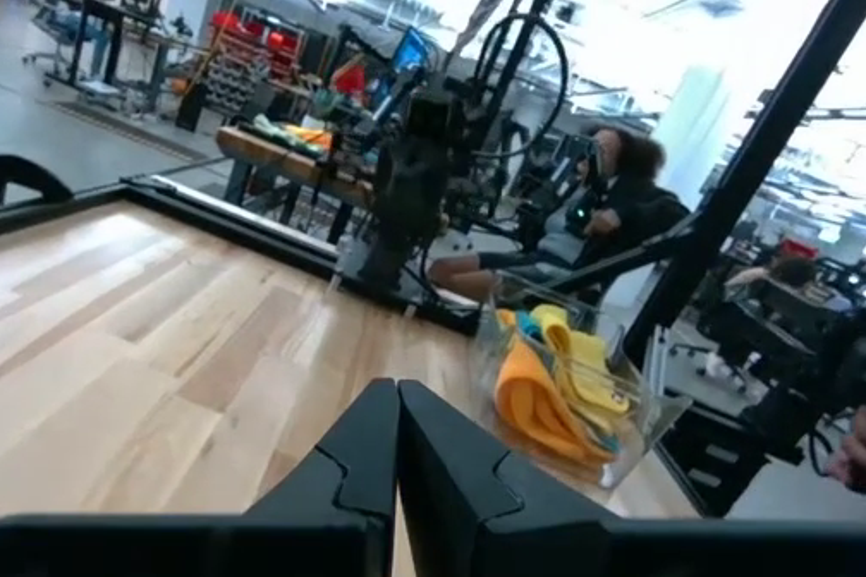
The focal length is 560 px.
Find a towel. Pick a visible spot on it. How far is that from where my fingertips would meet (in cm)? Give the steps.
Where the fingertips would meet: at (405, 407), depth ≈ 11.0 cm
Towel: at (531, 407), depth ≈ 52.2 cm
Forward = object depth − fingertip depth = 52.2 − 11.0 = 41.2 cm
Right of the fingertips ≈ 15.7 cm
Down from the fingertips ≈ 7.2 cm
Distance = √(forward² + right² + down²) = √(41.2² + 15.7² + 7.2²) = 44.7 cm
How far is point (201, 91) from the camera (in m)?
5.231
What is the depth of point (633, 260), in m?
0.712
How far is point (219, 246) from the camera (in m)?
0.736
